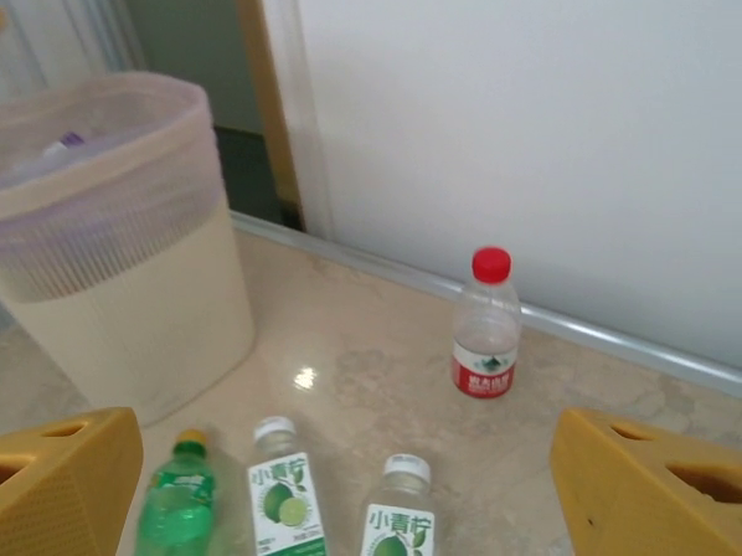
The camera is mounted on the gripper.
**Sorting the green bottle located at (175, 524) and the red cap located at (491, 261) by pixel x in descending order, which comes first, the red cap located at (491, 261) or the green bottle located at (175, 524)?
Options: the red cap | the green bottle**
the red cap

**Suppose an object were set at the exact midpoint of the lime-juice bottle located at (286, 513) and the red cap located at (491, 261). Would it show up left of the lime-juice bottle located at (286, 513) in the image?
Options: no | yes**
no

